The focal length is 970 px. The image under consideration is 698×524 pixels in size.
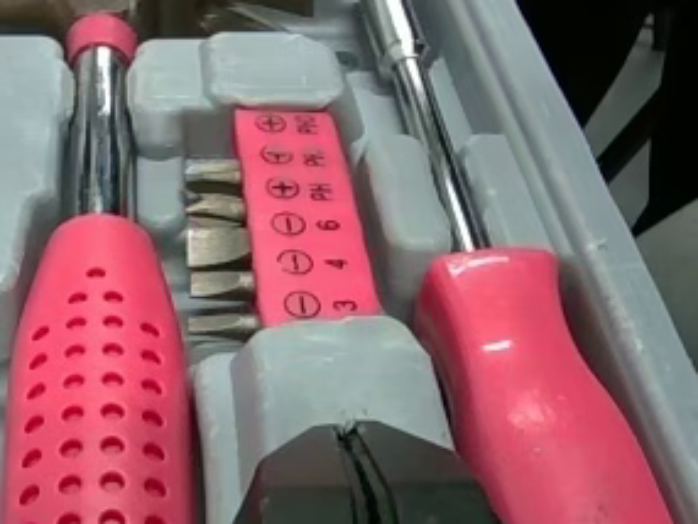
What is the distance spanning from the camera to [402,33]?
165mm

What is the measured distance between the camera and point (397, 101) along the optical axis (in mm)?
156

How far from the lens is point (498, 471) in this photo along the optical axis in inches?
4.04

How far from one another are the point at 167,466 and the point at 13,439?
17 mm

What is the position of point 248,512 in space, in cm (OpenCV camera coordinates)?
(-0.9, 2.2, 8.2)

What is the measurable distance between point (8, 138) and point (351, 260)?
5.3cm

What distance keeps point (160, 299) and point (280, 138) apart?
3.6 centimetres

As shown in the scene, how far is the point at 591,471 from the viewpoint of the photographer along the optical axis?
10.1 centimetres

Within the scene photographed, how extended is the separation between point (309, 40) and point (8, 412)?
0.083m

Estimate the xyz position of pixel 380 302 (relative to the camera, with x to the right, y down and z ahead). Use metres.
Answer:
(0.004, 0.006, 0.133)

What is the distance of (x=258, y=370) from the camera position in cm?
10.7

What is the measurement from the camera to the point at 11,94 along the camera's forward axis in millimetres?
143

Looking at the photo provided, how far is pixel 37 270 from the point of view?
12.0cm

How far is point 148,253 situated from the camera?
122 millimetres

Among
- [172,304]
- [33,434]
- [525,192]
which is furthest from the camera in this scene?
[525,192]

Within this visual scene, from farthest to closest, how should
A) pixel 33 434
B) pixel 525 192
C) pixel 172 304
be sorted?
1. pixel 525 192
2. pixel 172 304
3. pixel 33 434

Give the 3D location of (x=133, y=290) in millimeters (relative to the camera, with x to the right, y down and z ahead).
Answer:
(-26, 3, 113)

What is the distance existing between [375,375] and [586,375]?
2.5 centimetres

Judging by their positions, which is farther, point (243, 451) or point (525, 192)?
point (525, 192)

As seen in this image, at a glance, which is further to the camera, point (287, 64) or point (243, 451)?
point (287, 64)

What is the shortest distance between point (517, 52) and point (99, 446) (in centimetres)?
10.5

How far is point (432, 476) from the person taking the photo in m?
0.082
